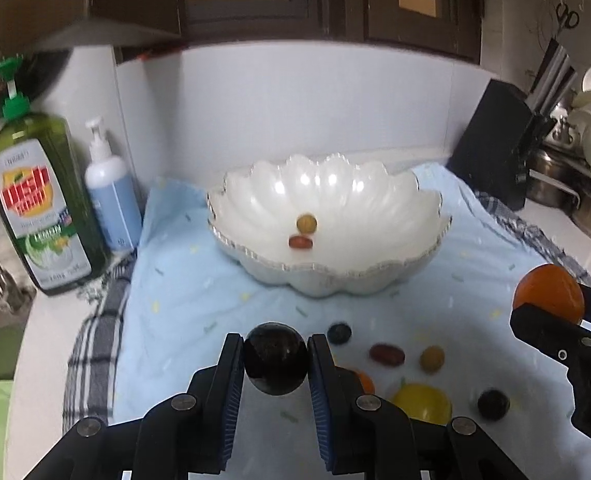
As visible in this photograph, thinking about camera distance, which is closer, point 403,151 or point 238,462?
point 238,462

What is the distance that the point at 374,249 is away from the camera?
1.249 feet

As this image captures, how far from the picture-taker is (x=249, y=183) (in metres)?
0.44

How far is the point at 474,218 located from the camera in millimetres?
464

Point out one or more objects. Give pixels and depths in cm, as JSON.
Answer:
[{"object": "small dark plum", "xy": [275, 358], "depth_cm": 10.7}, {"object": "pale blue cloth", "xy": [186, 304], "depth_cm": 31.0}, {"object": "green dish soap bottle", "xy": [39, 200], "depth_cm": 25.8}, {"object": "yellow-green citrus", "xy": [422, 402], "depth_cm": 18.0}, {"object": "white scalloped bowl", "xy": [414, 216], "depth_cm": 39.4}]

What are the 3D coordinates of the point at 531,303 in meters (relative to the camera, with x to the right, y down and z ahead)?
(0.118, 0.029, 0.123)

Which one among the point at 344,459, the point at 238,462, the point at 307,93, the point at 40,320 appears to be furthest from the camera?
the point at 307,93

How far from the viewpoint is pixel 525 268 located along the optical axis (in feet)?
1.15

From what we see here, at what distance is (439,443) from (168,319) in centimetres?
28.0

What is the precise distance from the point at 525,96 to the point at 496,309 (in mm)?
362

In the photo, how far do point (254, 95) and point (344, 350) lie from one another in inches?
13.90

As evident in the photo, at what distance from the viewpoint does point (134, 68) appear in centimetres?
32.8

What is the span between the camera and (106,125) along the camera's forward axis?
1.148ft

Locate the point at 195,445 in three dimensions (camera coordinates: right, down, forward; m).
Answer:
(-0.023, 0.048, 0.061)

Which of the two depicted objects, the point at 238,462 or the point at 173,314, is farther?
the point at 173,314

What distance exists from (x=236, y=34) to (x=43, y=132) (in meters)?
0.38

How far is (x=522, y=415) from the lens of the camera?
19.1 cm

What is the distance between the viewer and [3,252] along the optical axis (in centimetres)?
34.2
